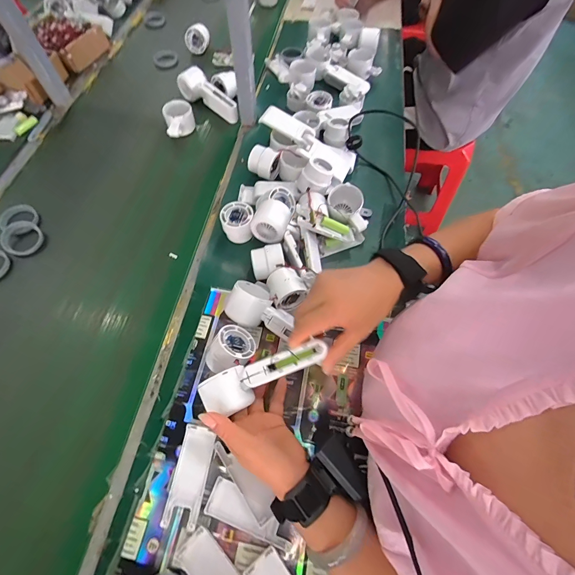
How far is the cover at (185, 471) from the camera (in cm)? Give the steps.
Edges: (192, 424), (167, 528)
Physical size ≈ 12.9 cm
Apparent size = √((192 − 167)² + (528 − 424)²) = 107 px
Focal length ≈ 310 px
Distance from the camera = focal length × physical size ÷ apparent size = 310 × 12.9 ÷ 107 = 37.4 cm
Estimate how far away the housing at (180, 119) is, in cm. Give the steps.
Edges: (174, 99), (183, 137)
Physical size ≈ 8.4 cm
Apparent size = √((183 − 174)² + (137 − 99)²) = 39 px
Distance from the camera = focal length × physical size ÷ apparent size = 310 × 8.4 ÷ 39 = 66.8 cm
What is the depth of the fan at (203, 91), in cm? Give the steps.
Edges: (180, 72), (235, 124)
Physical size ≈ 17.0 cm
Apparent size = √((235 − 180)² + (124 − 72)²) = 76 px
Distance from the camera = focal length × physical size ÷ apparent size = 310 × 17.0 ÷ 76 = 69.3 cm
